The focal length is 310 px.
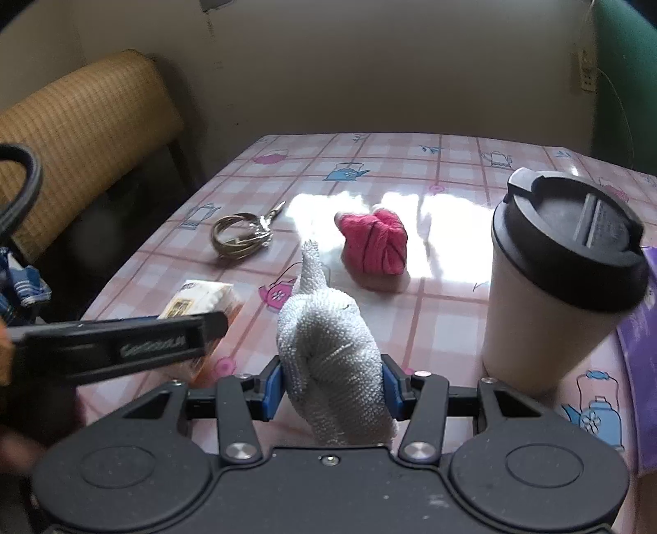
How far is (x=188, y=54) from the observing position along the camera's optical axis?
2.536ft

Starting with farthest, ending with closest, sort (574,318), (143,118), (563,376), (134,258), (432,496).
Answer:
(143,118) → (134,258) → (563,376) → (574,318) → (432,496)

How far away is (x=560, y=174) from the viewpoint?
0.108m

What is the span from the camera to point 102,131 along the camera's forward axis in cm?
59.4

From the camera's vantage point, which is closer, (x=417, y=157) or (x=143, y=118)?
(x=417, y=157)

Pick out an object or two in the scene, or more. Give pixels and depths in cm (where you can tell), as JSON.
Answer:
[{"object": "rolled white sock", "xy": [333, 349], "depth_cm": 10.9}, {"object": "black lid", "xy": [563, 284], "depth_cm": 8.2}, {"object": "rolled pink sock", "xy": [376, 247], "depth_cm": 22.9}, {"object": "woven chair", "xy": [82, 123]}]

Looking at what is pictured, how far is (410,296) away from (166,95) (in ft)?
3.402

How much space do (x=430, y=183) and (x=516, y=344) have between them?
25.7cm

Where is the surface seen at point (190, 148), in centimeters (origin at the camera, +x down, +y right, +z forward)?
(-58.5, -59.1, 107.9)

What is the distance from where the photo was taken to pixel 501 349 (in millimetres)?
143

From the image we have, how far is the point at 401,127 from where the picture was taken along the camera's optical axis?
0.901m

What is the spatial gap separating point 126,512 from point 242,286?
24.0cm

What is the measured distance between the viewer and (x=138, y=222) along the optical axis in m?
1.148

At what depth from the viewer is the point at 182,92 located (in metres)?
0.894

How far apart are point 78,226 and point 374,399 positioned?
1.018m

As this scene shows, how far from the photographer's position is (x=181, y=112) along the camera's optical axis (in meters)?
0.962

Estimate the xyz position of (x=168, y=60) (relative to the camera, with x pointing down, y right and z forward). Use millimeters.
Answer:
(-863, -619, 787)

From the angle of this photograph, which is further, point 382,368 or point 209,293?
point 209,293
